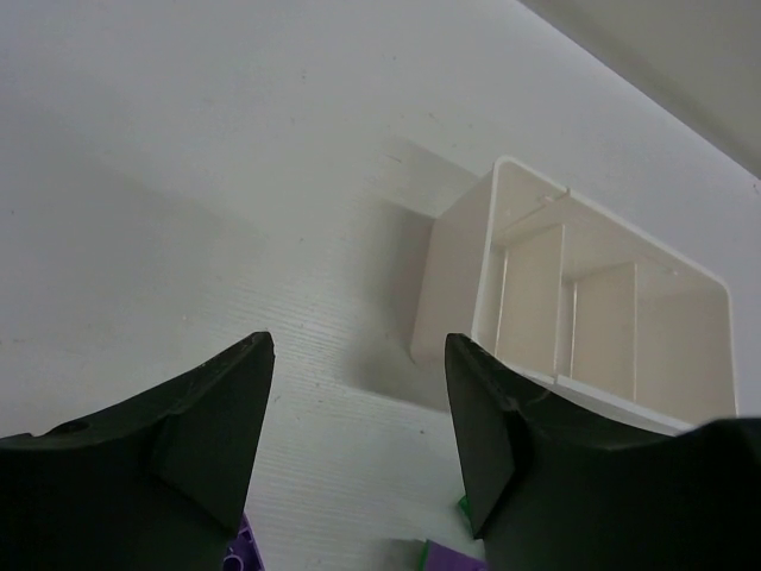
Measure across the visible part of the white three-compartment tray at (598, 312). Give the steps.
Actual span ≈ 26.6 cm
Opposite edges: (429, 250), (731, 338)
Apparent span = √((731 - 429)² + (338 - 250)²) = 315 px
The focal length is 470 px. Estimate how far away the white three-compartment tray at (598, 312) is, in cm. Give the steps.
Depth = focal length × actual span / apparent span = 470 × 26.6 / 315 = 39.7 cm
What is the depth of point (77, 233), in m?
0.262
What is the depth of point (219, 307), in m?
0.290
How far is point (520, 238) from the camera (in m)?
0.389
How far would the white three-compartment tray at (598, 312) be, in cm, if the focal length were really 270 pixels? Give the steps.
Depth = focal length × actual span / apparent span = 270 × 26.6 / 315 = 22.8 cm
